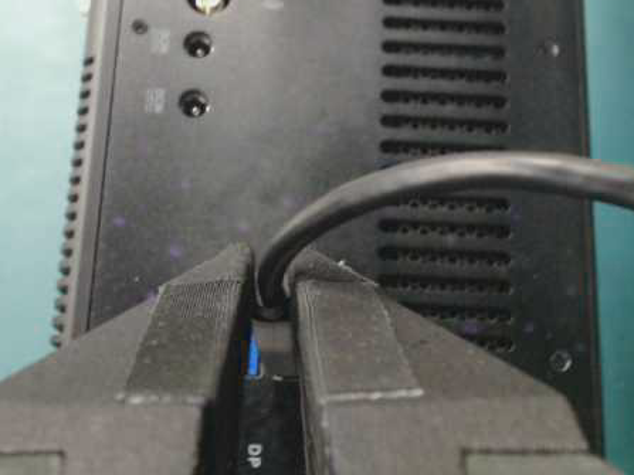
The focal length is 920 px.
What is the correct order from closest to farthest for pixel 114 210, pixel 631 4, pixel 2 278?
pixel 114 210 < pixel 2 278 < pixel 631 4

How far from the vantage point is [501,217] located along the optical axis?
8.17 inches

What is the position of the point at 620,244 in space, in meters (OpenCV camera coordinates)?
(0.132, 0.003, 0.406)

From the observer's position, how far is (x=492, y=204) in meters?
0.210

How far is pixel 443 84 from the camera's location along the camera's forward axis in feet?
0.703

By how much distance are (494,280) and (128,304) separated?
0.080 m

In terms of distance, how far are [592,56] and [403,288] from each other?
0.264 meters

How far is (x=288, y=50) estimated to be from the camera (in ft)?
0.701

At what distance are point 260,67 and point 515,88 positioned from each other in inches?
2.32

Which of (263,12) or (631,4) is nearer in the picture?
(263,12)

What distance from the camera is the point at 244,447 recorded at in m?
0.191

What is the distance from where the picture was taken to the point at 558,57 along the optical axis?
0.218 metres

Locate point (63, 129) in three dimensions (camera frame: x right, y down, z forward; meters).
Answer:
(-0.110, -0.047, 0.398)

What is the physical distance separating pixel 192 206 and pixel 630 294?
257mm

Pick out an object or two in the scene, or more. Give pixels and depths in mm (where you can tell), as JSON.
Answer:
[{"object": "PC box", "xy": [326, 121], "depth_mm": 210}, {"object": "USB", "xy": [271, 281]}]

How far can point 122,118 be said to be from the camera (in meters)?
0.207

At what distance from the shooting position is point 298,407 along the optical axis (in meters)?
0.194
